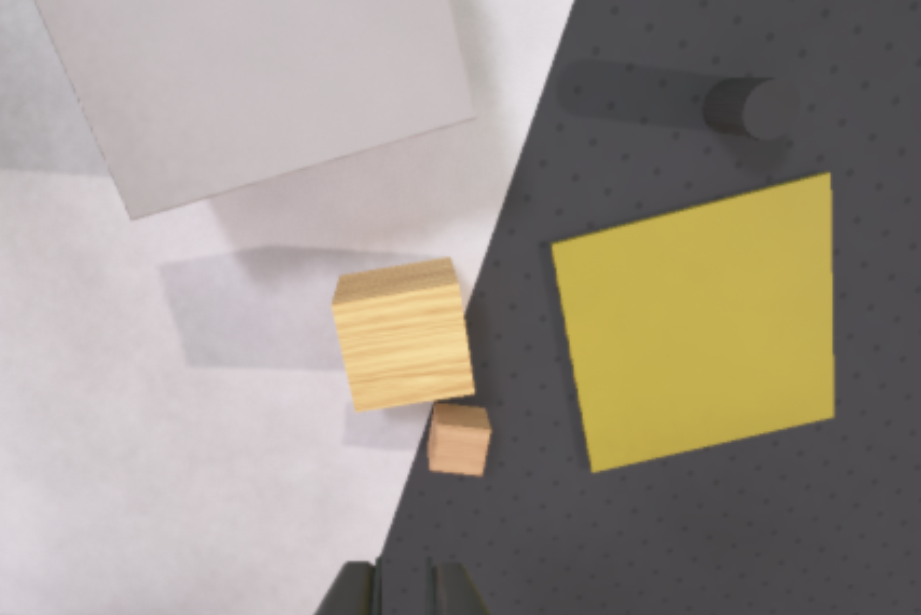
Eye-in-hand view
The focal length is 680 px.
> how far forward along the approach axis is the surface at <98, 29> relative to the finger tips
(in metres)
about 0.081 metres
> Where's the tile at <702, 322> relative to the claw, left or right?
right
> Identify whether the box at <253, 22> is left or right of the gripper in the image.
left
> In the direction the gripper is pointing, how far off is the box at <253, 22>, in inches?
about 3.2 inches
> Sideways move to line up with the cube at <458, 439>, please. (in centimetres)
1.9 centimetres to the right
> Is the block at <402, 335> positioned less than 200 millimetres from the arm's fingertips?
yes
